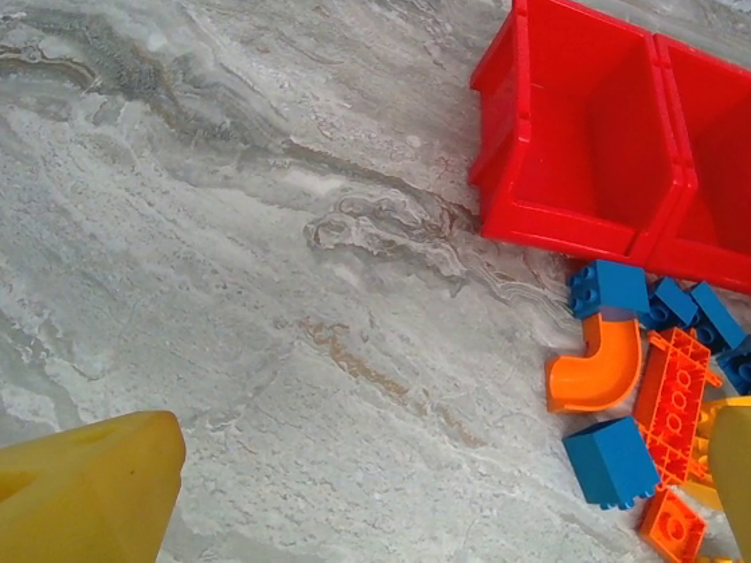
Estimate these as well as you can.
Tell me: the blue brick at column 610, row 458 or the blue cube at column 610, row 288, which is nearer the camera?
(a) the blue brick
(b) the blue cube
(a)
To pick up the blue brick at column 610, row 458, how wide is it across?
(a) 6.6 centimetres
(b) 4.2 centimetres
(b)
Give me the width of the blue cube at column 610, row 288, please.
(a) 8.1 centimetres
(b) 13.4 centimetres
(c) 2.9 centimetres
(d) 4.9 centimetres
(d)
